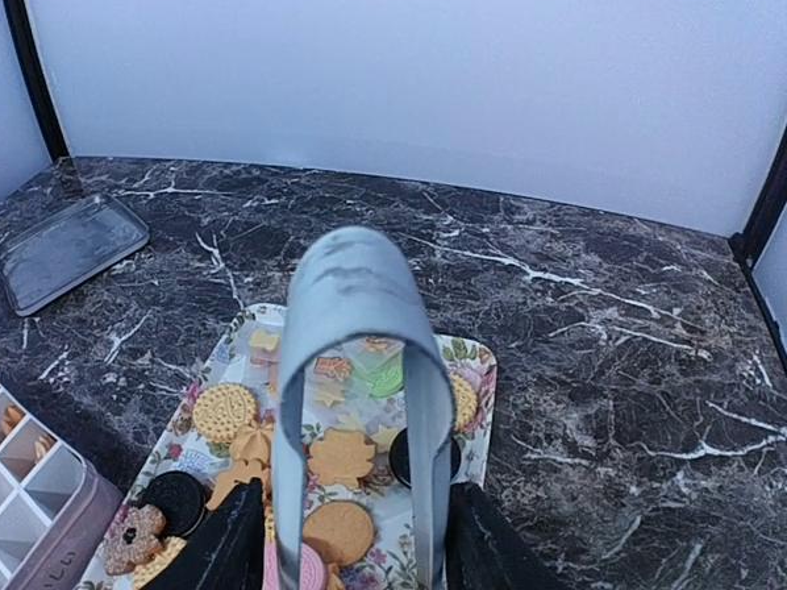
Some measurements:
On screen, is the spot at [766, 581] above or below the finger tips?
The spot at [766, 581] appears below the finger tips in the image.
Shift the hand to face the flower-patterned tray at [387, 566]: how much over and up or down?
The alignment correction needed for the flower-patterned tray at [387, 566] in the tool frame is 19 mm to the right and 160 mm down.
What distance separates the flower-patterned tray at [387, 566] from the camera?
The flower-patterned tray at [387, 566] sits 222 mm from the camera.
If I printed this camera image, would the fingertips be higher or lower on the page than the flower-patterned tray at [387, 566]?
In the camera image, the fingertips appear higher than the flower-patterned tray at [387, 566].
